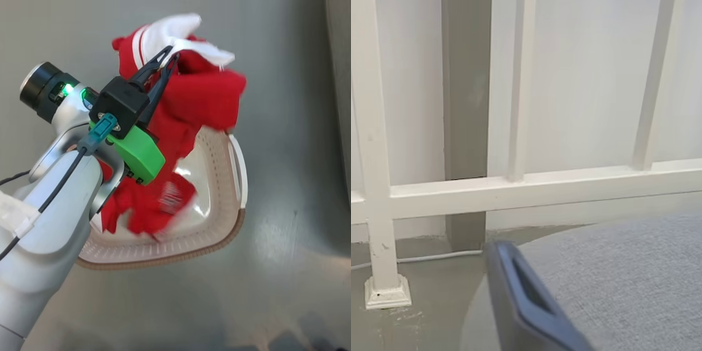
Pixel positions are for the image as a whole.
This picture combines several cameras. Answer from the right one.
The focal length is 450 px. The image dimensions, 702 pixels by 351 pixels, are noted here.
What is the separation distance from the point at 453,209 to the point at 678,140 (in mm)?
585

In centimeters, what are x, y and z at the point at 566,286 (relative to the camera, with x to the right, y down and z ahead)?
(2.7, 7.7, 32.5)

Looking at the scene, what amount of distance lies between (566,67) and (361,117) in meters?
0.461

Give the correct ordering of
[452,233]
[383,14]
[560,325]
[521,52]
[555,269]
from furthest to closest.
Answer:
[452,233]
[383,14]
[521,52]
[555,269]
[560,325]

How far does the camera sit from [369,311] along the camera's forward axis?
639 mm

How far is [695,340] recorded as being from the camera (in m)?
0.270

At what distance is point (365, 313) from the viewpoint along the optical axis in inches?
24.95

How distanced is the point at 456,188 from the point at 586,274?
0.348 meters

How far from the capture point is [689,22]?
0.956 m

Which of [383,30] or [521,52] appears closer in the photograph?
[521,52]

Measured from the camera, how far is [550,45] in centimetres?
87.9

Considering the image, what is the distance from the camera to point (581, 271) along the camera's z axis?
1.106 ft

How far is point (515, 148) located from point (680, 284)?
0.372 m

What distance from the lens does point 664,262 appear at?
1.107 ft

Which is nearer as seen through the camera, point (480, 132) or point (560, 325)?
point (560, 325)

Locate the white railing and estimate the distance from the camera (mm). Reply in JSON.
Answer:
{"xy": [382, 208], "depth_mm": 607}

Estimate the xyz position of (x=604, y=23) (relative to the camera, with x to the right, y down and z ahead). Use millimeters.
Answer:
(130, -268, 895)

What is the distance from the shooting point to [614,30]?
35.70 inches
